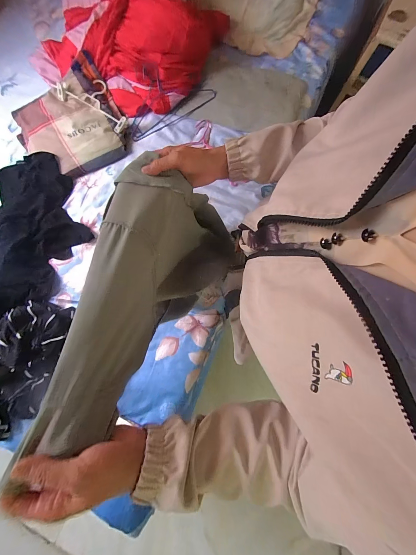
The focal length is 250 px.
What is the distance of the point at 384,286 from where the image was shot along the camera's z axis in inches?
6.96

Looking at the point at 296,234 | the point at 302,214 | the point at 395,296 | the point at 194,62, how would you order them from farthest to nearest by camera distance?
the point at 194,62
the point at 296,234
the point at 302,214
the point at 395,296

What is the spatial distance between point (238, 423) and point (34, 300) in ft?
2.721

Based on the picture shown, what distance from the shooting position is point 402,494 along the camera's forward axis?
16.9 cm

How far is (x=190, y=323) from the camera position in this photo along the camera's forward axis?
2.876ft

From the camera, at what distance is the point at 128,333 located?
1.267 ft

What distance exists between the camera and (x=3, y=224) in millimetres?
909

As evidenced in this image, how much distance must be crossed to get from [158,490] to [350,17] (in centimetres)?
168.1

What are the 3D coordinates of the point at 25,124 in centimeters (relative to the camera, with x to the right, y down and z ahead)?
(-70.4, -59.8, 90.6)

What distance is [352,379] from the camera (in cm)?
20.4

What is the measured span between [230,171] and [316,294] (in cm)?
26.7

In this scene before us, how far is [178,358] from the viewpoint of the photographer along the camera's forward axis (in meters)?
0.871

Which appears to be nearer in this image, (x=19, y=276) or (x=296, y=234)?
(x=296, y=234)

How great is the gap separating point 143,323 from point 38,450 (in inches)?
7.13

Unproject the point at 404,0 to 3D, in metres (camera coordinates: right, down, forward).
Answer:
(0.898, -1.263, 0.950)

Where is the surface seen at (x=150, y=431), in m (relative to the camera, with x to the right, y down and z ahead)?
(-0.067, 0.179, 0.323)

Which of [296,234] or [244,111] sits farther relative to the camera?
[244,111]

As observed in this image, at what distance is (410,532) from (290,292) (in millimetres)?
172

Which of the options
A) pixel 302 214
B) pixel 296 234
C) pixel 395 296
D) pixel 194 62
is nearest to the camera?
pixel 395 296

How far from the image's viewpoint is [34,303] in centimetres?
87.4

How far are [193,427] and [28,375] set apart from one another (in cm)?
76.2

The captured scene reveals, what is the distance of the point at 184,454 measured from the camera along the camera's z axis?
310 millimetres

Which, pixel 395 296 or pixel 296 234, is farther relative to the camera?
pixel 296 234
